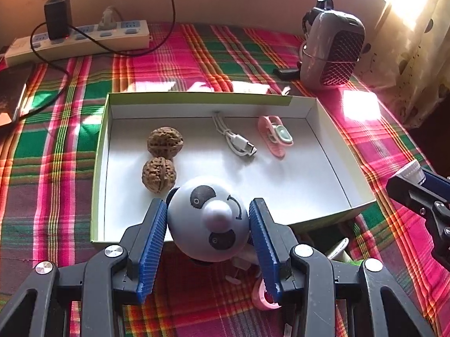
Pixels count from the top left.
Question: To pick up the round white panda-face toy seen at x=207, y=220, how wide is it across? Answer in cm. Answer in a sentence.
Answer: The width across the round white panda-face toy seen at x=207, y=220 works out to 3.9 cm.

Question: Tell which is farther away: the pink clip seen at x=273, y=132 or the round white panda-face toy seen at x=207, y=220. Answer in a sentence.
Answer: Looking at the pink clip seen at x=273, y=132 and the round white panda-face toy seen at x=207, y=220, the one further back is the pink clip.

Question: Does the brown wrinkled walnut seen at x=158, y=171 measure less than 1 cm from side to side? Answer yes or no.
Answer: no

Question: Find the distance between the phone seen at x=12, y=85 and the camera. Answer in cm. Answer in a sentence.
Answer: The z-distance from the camera to the phone seen at x=12, y=85 is 24.6 cm.

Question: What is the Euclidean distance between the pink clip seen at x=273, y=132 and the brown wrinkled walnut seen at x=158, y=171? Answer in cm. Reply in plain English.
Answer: Straight-line distance, the pink clip seen at x=273, y=132 to the brown wrinkled walnut seen at x=158, y=171: 12.4 cm.

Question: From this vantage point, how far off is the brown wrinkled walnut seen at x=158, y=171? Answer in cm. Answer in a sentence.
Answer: The brown wrinkled walnut seen at x=158, y=171 sits 18.4 cm from the camera.

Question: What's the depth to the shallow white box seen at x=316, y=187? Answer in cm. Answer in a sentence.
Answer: The camera sees the shallow white box seen at x=316, y=187 at a depth of 22.8 cm.

